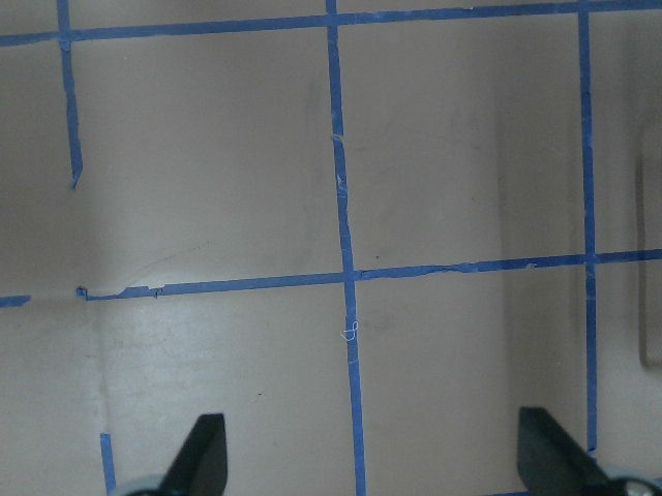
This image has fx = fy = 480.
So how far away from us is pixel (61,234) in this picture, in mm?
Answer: 446 mm
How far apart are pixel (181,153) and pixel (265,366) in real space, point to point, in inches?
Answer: 8.5 in
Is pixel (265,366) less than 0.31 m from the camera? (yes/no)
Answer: no
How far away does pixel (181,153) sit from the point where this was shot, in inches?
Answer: 17.5 in
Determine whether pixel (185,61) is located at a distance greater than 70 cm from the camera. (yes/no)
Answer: no
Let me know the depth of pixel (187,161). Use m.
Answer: 0.445 m
